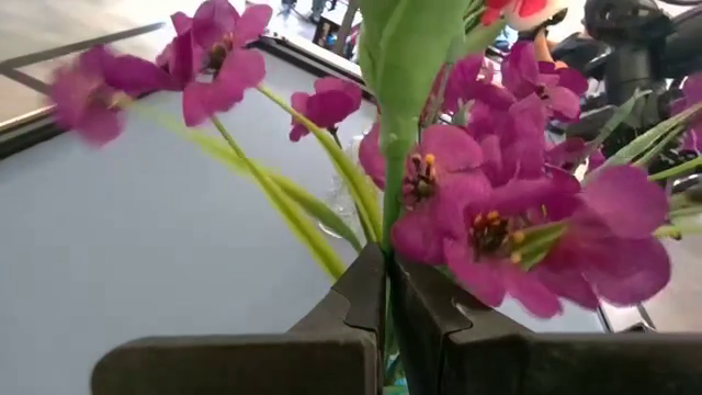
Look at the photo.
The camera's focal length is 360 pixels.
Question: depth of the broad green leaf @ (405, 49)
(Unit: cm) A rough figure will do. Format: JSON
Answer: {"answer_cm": 9}

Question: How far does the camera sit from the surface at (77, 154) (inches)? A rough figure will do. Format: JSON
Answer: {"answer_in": 15}

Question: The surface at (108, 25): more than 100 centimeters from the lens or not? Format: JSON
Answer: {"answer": true}

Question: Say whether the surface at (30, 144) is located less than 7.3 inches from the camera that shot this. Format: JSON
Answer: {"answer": false}

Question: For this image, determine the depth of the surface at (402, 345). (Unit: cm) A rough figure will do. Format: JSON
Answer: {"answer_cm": 9}

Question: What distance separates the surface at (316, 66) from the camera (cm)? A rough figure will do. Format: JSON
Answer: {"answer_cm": 78}

